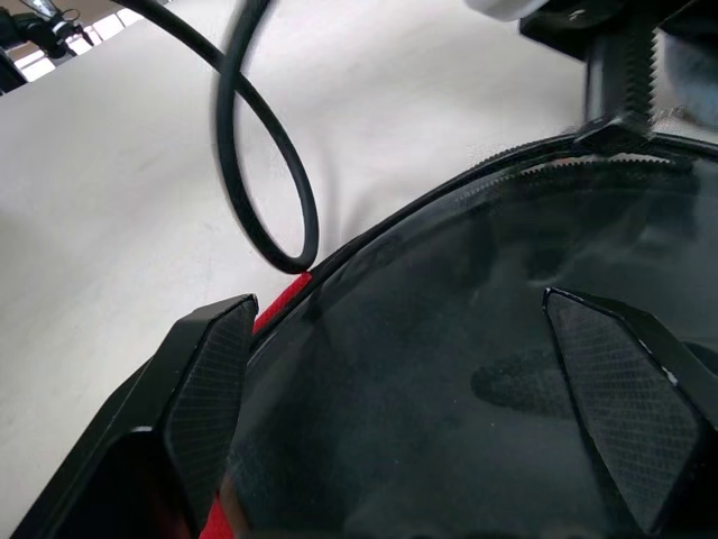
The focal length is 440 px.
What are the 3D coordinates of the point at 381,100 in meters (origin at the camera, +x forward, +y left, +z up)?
(0.227, -0.014, 0.087)

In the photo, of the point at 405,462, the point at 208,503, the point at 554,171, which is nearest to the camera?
the point at 208,503

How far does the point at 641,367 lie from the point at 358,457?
60mm

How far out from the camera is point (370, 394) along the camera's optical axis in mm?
109

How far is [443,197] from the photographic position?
0.470 ft

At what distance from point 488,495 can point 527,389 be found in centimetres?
2.6

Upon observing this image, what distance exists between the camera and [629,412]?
2.81 inches

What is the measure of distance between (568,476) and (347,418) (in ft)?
0.158

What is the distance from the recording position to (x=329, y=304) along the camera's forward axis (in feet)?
0.408

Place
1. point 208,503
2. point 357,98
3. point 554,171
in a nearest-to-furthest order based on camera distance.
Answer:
point 208,503
point 554,171
point 357,98

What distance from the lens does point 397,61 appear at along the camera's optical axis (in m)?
0.246

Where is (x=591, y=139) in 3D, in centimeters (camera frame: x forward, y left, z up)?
(11.6, -6.3, 3.5)

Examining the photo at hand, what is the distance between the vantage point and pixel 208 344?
74 millimetres

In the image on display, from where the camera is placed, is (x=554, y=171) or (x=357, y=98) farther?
(x=357, y=98)

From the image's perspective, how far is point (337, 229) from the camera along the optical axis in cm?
17.6

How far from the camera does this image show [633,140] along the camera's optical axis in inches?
4.40

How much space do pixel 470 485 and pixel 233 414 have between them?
0.167 feet

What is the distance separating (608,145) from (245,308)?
10.1cm

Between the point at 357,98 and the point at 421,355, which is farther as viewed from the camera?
the point at 357,98

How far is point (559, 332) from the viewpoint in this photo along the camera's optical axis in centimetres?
9.5

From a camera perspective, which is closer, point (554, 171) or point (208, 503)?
point (208, 503)

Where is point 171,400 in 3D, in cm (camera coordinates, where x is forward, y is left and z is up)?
(6.1, 2.6, -1.8)

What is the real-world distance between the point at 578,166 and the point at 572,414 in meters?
0.076
